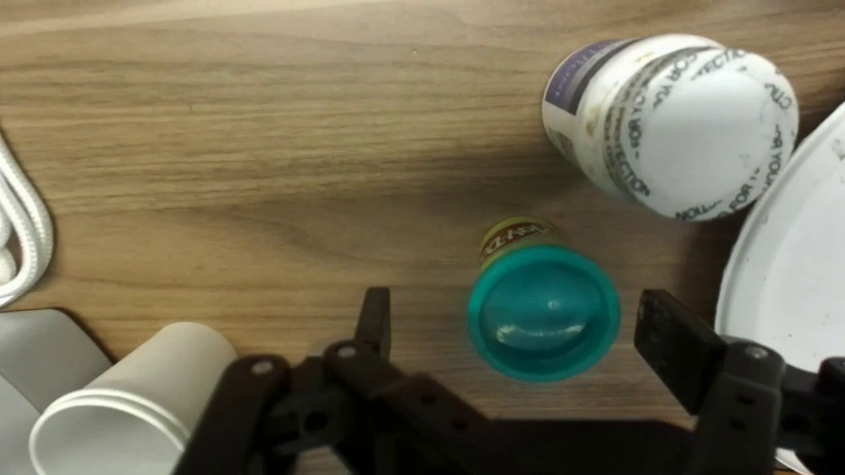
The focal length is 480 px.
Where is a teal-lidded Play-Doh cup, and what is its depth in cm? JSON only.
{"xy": [544, 313], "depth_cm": 16.4}
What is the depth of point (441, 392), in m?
0.094
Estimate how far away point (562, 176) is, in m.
0.199
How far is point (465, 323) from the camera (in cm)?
22.6
